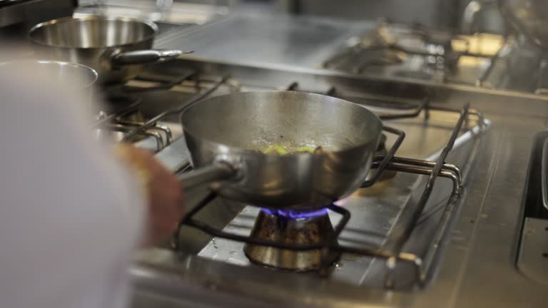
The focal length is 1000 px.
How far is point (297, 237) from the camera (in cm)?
97.5
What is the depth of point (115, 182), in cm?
75.5
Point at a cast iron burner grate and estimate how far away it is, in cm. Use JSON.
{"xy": [345, 214], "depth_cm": 95.9}
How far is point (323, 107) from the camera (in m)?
1.07
